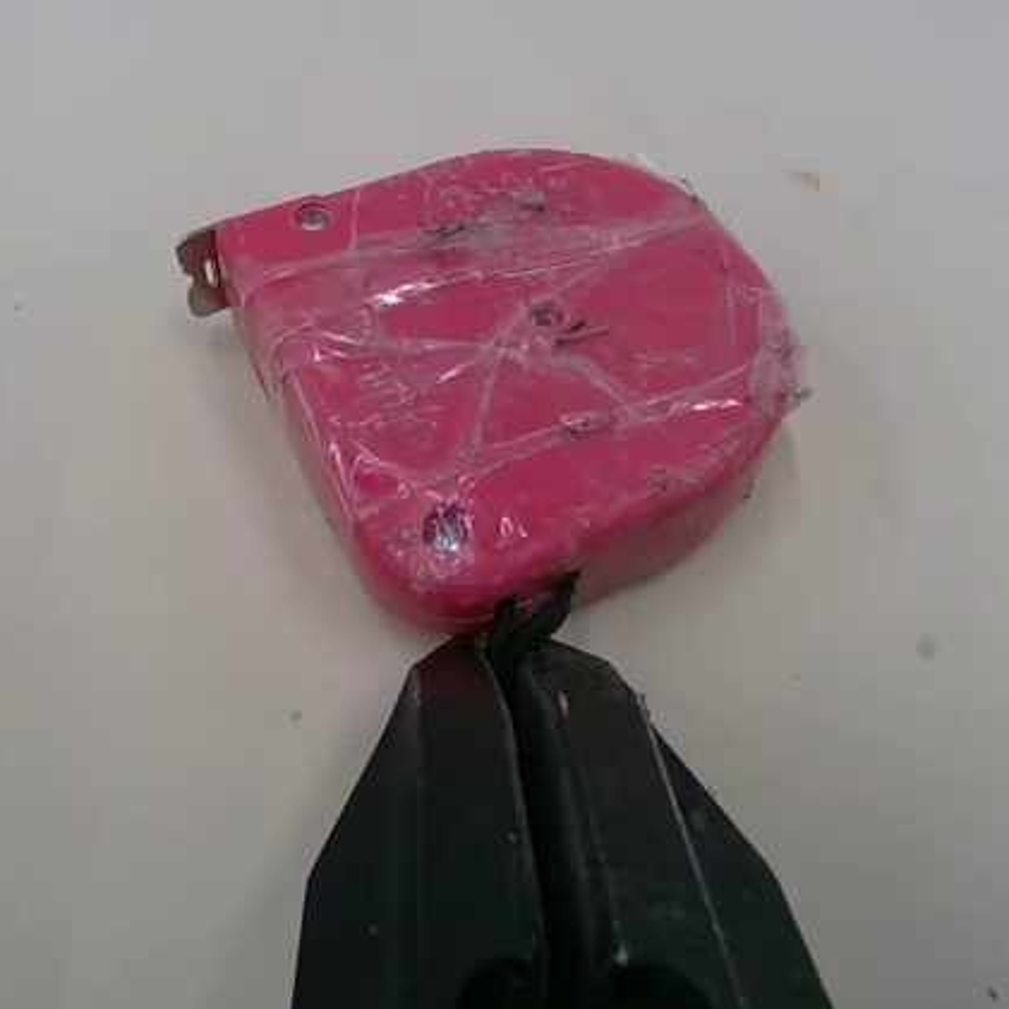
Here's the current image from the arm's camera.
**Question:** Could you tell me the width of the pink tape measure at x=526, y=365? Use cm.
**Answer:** 5.6

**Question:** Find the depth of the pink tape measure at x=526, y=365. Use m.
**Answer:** 0.098

